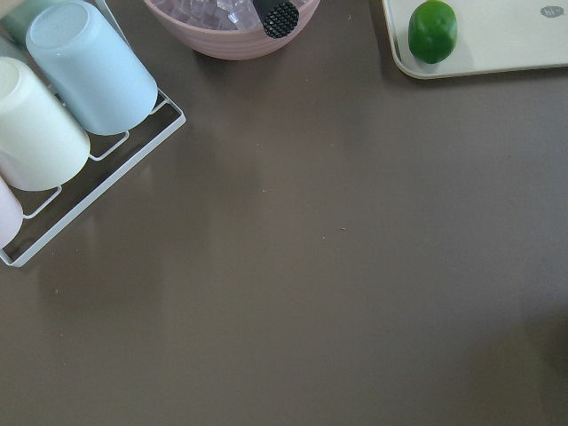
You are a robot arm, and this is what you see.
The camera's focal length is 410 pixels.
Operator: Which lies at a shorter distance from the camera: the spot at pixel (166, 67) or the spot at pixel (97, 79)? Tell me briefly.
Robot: Looks like the spot at pixel (97, 79).
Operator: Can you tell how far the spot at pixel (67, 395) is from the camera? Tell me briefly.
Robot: Looks like 0.375m.
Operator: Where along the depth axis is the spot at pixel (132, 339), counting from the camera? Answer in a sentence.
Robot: Its depth is about 0.388m.
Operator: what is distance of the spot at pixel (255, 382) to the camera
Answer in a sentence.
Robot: I'd say 0.379m.
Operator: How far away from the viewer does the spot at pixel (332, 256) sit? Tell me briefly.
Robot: 0.409m or so.
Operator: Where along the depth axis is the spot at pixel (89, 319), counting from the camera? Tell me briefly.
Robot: 0.393m from the camera.
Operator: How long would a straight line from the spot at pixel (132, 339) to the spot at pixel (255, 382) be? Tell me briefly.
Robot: About 0.122m apart.
